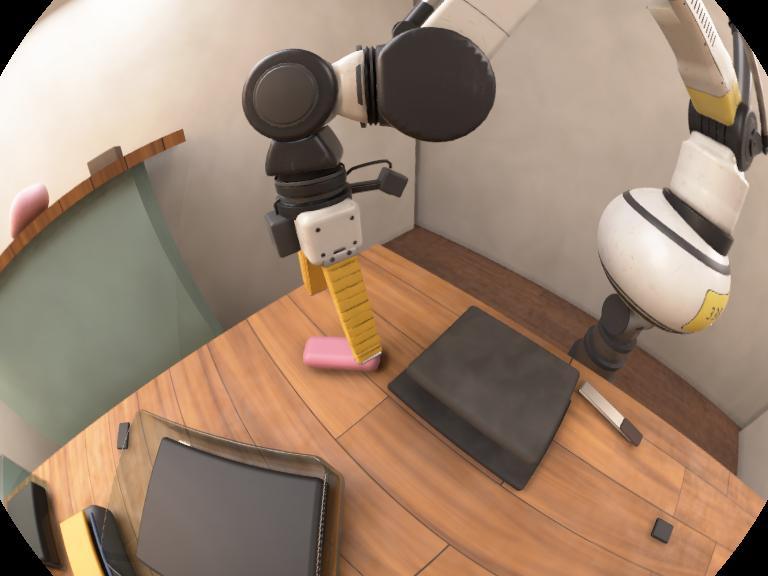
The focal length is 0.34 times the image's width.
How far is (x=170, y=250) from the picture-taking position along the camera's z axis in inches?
25.09

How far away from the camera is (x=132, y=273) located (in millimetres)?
474

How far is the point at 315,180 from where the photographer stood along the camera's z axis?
18.6cm

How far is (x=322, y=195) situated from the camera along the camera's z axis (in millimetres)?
197

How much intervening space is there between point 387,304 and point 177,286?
0.615 m

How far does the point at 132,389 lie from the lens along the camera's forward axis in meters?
0.559

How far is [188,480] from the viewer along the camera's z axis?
18.3 centimetres

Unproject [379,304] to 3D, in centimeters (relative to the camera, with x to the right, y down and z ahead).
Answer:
(-0.8, 2.8, 45.3)

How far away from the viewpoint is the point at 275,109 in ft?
0.455

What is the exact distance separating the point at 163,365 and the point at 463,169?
74.09 inches

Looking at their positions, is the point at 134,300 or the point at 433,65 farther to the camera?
the point at 134,300

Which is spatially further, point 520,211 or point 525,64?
point 520,211

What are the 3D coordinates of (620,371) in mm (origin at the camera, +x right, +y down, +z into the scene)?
(1322, 467, 1005)

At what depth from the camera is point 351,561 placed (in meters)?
0.168

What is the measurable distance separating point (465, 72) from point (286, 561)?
0.415 metres

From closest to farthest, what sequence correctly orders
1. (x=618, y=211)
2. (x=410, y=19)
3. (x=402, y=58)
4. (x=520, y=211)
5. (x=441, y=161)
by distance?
(x=402, y=58) → (x=410, y=19) → (x=618, y=211) → (x=520, y=211) → (x=441, y=161)

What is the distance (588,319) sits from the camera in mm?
1307

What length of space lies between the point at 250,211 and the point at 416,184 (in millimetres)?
1288

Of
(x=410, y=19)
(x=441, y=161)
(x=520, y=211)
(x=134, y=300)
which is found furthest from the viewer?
(x=441, y=161)

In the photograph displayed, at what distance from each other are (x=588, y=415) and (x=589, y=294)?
142.2 cm

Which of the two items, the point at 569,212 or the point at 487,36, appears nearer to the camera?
the point at 487,36

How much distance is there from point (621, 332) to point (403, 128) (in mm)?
576

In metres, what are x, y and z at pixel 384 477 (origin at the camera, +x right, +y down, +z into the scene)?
(0.001, 0.214, 0.245)
